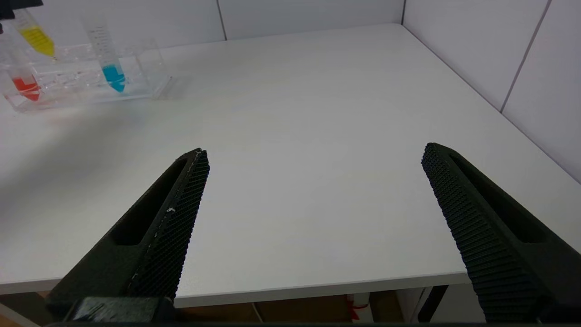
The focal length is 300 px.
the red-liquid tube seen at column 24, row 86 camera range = 20.2 in
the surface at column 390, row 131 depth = 15.7 in
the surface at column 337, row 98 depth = 18.7 in
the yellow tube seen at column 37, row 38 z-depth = 18.1 in
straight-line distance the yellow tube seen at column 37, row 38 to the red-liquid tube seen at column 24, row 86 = 4.2 in
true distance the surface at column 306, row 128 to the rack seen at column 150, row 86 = 13.0 in
